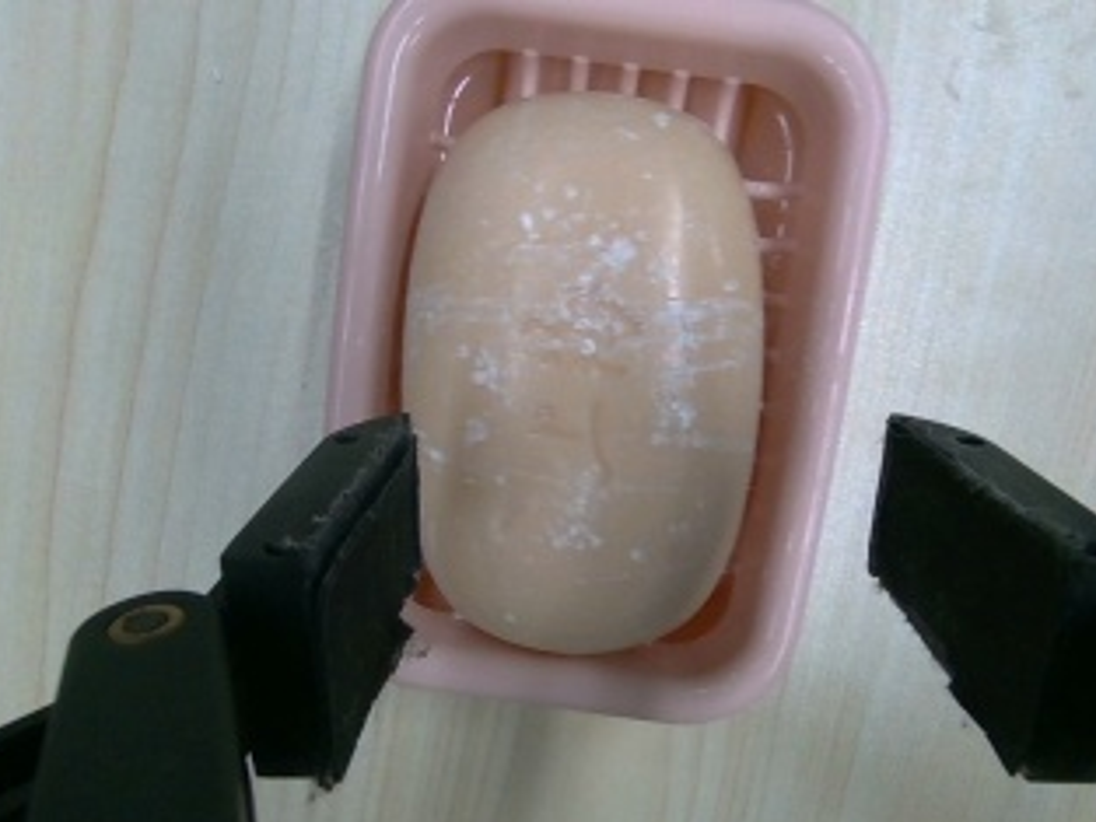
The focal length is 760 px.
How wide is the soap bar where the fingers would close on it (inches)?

It measures about 2.2 inches.

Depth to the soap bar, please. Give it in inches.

Around 4.5 inches.

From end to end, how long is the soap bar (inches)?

About 3.5 inches, I think.

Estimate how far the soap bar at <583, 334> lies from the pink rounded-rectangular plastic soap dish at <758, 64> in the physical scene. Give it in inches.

About 2.2 inches.

